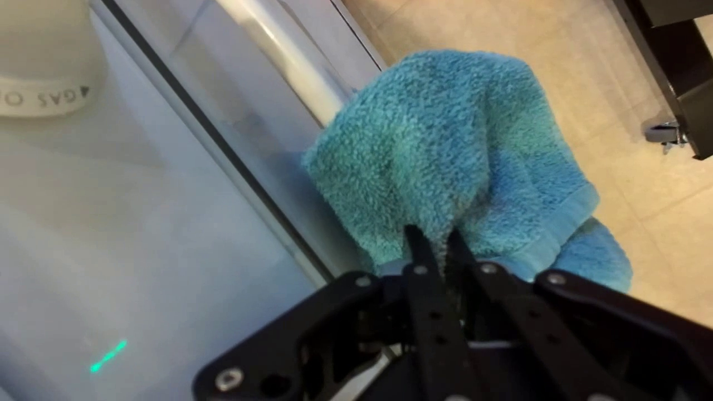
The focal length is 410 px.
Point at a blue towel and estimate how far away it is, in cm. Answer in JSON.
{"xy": [445, 145], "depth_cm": 15.7}
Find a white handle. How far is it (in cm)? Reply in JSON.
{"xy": [281, 55], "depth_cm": 16.8}
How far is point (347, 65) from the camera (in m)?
0.461
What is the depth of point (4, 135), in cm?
9.8
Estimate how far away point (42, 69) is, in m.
0.103
